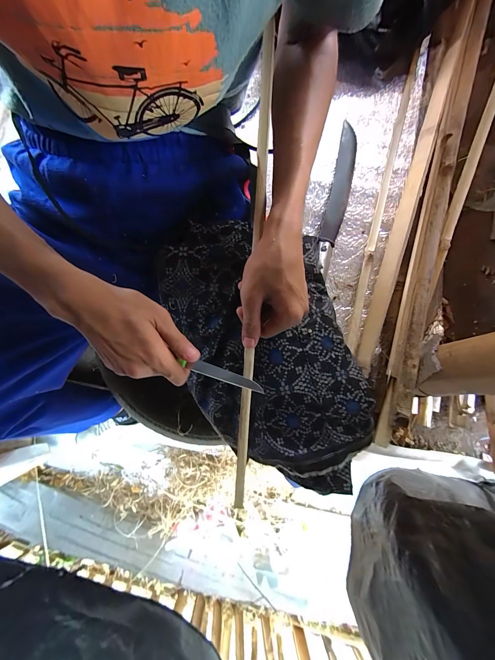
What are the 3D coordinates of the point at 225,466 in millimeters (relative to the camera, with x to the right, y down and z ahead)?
(-73, 446, 850)

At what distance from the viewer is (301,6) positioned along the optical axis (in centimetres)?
23.7

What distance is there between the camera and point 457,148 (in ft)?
1.646

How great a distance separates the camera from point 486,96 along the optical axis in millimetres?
541

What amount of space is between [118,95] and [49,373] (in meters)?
0.410

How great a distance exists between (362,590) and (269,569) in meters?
0.434

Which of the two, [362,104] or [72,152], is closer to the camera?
[72,152]

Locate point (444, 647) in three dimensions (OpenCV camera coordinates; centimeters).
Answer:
(24.3, 39.1, 32.0)

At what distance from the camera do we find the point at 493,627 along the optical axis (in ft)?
1.035

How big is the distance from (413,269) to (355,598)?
26.09 inches

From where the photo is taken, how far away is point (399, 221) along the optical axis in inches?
18.43

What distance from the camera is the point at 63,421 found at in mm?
575

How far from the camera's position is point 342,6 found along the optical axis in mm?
222

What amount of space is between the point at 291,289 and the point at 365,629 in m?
0.678

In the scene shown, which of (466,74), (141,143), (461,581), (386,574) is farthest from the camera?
(466,74)

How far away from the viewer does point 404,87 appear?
1.765 ft

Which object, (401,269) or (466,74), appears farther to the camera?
(466,74)

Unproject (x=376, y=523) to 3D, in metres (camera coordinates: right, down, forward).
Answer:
(0.277, 0.415, 0.557)

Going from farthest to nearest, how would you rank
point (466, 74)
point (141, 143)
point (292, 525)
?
point (292, 525) > point (466, 74) > point (141, 143)

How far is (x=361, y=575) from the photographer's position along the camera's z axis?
539 millimetres

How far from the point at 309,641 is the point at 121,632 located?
81.1 centimetres

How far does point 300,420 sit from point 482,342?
0.251 meters

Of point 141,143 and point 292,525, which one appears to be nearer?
point 141,143
